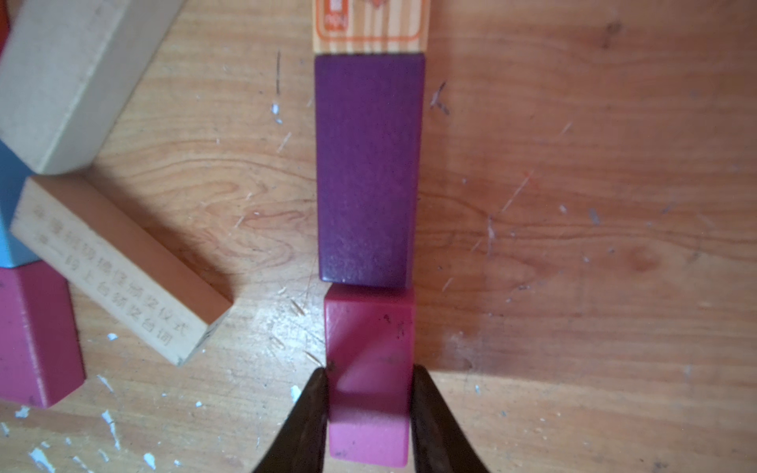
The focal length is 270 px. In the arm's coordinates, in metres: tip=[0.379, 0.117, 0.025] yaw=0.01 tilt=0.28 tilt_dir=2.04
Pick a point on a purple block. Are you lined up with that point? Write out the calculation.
Purple block: pixel (368, 164)
Spot straight below the gripper: (372, 381)
Gap right in the picture ≈ 0.000 m
Gap up in the picture ≈ 0.070 m
Picture right, in the arm's axes = (cos(yaw), sin(yaw)) = (cos(0.01), sin(0.01)) = (1.000, 0.010)
Picture up, in the arm's axes = (-sin(yaw), cos(yaw)) = (-0.010, 1.000)
Move = gap right × picture right + gap up × picture up = 0.000 × (1.000, 0.010) + 0.070 × (-0.010, 1.000) = (-0.001, 0.070) m
New position = tip + move = (0.379, 0.117) + (-0.001, 0.070) = (0.378, 0.187) m
Length of the move = √((-0.001)² + 0.070²) = 0.070 m
Lined up (within 0.02 m)? 0.070 ≥ 0.02, so no
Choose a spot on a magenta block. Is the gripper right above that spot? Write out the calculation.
Magenta block: pixel (368, 327)
Spot straight below the gripper: (372, 381)
Gap right in the picture ≈ 0.000 m
Gap up in the picture ≈ 0.025 m
Picture right, in the arm's axes = (cos(yaw), sin(yaw)) = (cos(0.01), sin(0.01)) = (1.000, 0.010)
Picture up, in the arm's axes = (-sin(yaw), cos(yaw)) = (-0.010, 1.000)
Move = gap right × picture right + gap up × picture up = 0.000 × (1.000, 0.010) + 0.025 × (-0.010, 1.000) = (0.000, 0.025) m
New position = tip + move = (0.379, 0.117) + (0.000, 0.025) = (0.379, 0.142) m
Length of the move = √(0.000² + 0.025²) = 0.025 m
Lined up (within 0.02 m)? 0.025 ≥ 0.02, so no
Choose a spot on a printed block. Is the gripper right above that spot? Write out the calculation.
Printed block: pixel (371, 28)
Spot straight below the gripper: (372, 381)
Gap right in the picture ≈ 0.000 m
Gap up in the picture ≈ 0.101 m
Picture right, in the arm's axes = (cos(yaw), sin(yaw)) = (cos(0.01), sin(0.01)) = (1.000, 0.010)
Picture up, in the arm's axes = (-sin(yaw), cos(yaw)) = (-0.010, 1.000)
Move = gap right × picture right + gap up × picture up = 0.000 × (1.000, 0.010) + 0.101 × (-0.010, 1.000) = (-0.001, 0.101) m
New position = tip + move = (0.379, 0.117) + (-0.001, 0.101) = (0.378, 0.218) m
Length of the move = √((-0.001)² + 0.101²) = 0.101 m
Lined up (within 0.02 m)? 0.101 ≥ 0.02, so no
